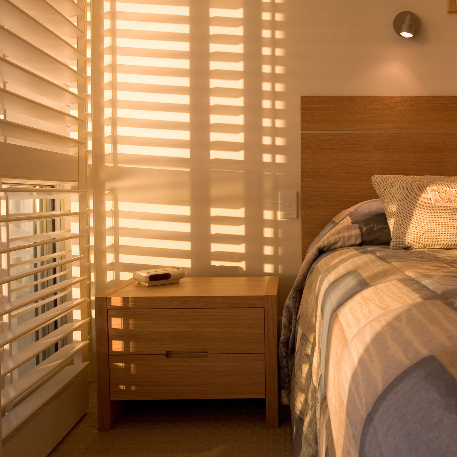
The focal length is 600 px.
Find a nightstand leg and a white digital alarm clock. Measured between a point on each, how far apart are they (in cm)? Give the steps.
Nightstand leg: at (271, 360), depth ≈ 181.4 cm
White digital alarm clock: at (159, 276), depth ≈ 194.5 cm
Offset across the image ≈ 43.9 cm
Depth offset = 194.5 − 181.4 = 13.1 cm
Distance = √(offset across the image² + depth offset²) = √(43.9² + 13.1²) = 45.8 cm
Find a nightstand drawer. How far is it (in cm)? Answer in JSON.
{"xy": [186, 331], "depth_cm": 180.0}
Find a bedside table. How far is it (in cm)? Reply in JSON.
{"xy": [188, 342], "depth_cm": 180.3}
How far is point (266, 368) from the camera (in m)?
1.816
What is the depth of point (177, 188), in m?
2.177
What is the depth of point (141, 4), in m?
2.153
